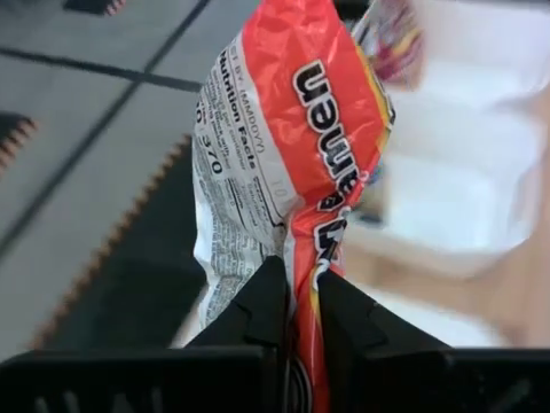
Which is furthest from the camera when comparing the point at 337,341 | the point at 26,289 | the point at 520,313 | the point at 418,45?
the point at 26,289

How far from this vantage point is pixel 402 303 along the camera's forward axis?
1.108 feet

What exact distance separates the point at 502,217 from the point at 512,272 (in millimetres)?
52

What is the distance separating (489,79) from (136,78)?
1938 millimetres

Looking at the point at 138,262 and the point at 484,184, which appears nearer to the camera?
the point at 484,184

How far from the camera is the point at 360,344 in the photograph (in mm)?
60

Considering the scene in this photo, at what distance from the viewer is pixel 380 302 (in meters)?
0.341

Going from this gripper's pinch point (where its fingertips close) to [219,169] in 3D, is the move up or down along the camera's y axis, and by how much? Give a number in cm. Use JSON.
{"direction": "up", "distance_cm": 3.1}

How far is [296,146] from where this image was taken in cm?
8.4

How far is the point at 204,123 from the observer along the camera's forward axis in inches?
4.03

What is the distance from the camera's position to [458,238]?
1.175 ft

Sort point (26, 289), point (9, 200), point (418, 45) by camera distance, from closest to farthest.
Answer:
point (418, 45) < point (26, 289) < point (9, 200)

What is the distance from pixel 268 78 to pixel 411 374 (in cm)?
6.4

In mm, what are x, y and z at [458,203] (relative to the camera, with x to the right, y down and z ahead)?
(183, -3, 378)

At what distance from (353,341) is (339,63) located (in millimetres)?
56

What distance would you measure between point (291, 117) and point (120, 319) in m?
0.671

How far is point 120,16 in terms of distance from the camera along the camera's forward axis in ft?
7.910

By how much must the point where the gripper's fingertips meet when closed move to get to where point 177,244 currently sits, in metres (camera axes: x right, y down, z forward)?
(-0.200, 0.056, 0.618)

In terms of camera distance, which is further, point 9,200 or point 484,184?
point 9,200

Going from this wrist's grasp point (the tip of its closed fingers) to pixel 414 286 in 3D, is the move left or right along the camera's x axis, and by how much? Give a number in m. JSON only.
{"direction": "right", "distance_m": 0.122}

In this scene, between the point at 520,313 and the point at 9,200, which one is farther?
the point at 9,200

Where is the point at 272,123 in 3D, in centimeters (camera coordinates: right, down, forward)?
(-0.1, -1.9, 8.5)

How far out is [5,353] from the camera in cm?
123.0

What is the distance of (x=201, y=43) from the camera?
2114 mm

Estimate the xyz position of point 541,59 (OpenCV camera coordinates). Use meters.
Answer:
(0.275, -0.152, 0.395)

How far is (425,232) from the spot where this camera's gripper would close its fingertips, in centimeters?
29.2

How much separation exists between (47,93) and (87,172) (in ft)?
2.495
